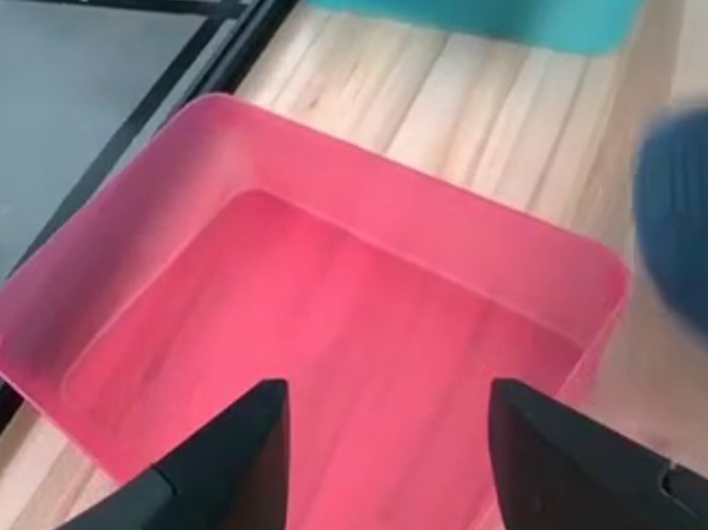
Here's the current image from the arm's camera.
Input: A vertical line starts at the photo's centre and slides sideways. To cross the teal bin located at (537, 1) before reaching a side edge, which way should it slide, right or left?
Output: right
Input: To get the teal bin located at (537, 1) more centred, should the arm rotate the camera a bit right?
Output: yes
